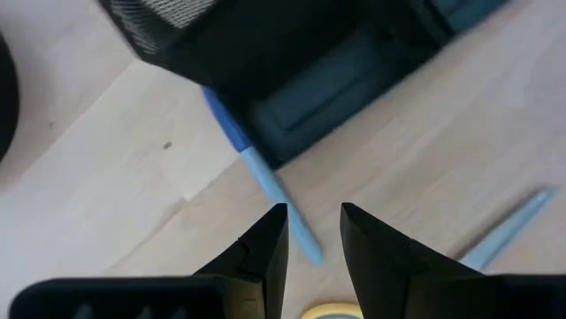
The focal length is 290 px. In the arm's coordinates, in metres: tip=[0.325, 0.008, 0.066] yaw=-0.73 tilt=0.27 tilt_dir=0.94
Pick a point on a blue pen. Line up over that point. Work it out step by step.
Blue pen: at (263, 175)
Where the gripper would land: (304, 182)
Error right in the picture ≈ -0.026 m
Error up in the picture ≈ 0.005 m
Picture right, in the arm's axes = (cos(yaw), sin(yaw)) = (cos(-0.73), sin(-0.73)) = (0.745, -0.667)
Picture up, in the arm's axes = (-sin(yaw), cos(yaw)) = (0.667, 0.745)
Move = error right · picture right + error up · picture up = -0.026 · (0.745, -0.667) + 0.005 · (0.667, 0.745) = (-0.016, 0.021) m
Target = tip + move = (0.325, 0.008) + (-0.016, 0.021) = (0.309, 0.029) m
Length of the move = √((-0.016)² + 0.021²) = 0.026 m
Lined up already (within 0.02 m)? 0.026 ≥ 0.02, so no
